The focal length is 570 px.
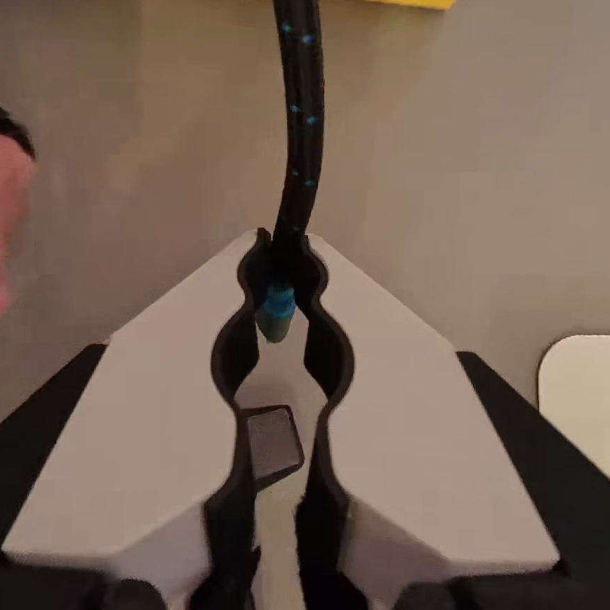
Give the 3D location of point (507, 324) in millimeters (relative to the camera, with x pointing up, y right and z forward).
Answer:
(-12, 132, 379)

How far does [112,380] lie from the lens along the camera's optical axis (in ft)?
0.28

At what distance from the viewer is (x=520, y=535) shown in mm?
68

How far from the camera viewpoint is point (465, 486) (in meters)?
0.07

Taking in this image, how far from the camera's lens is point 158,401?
0.08 m

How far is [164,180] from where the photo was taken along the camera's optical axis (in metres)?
0.36

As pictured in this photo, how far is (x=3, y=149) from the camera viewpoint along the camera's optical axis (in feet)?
0.66

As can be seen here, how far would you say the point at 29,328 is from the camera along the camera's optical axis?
33.9cm

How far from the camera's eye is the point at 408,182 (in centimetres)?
37.8

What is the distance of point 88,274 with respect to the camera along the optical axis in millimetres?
346
